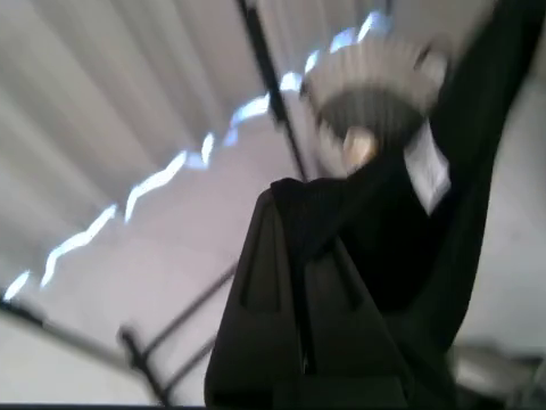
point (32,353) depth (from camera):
122 centimeters
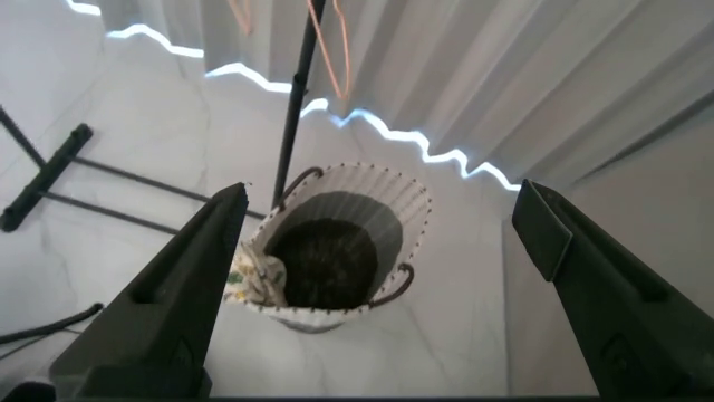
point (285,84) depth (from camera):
151 centimeters
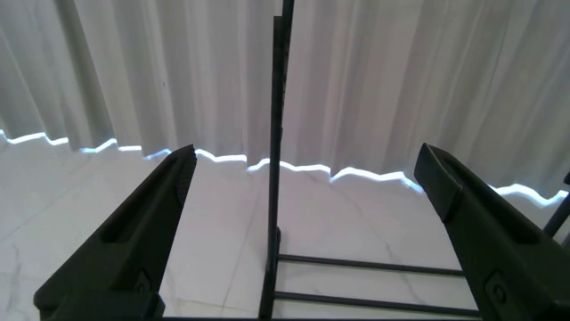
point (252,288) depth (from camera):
87 centimeters
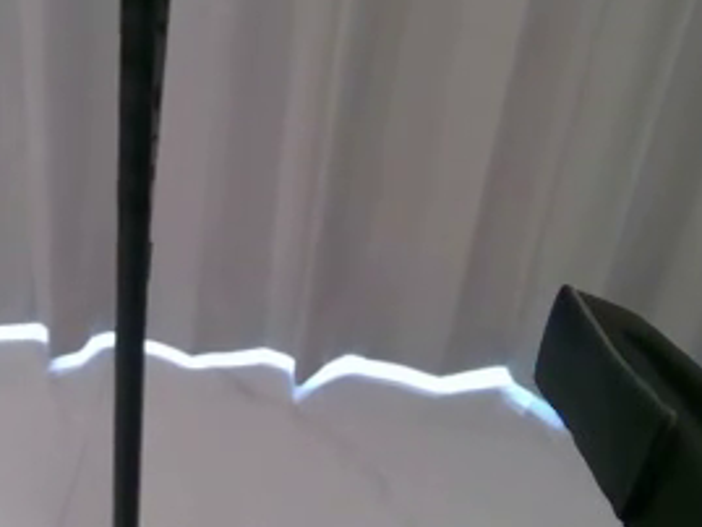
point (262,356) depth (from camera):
146 centimeters
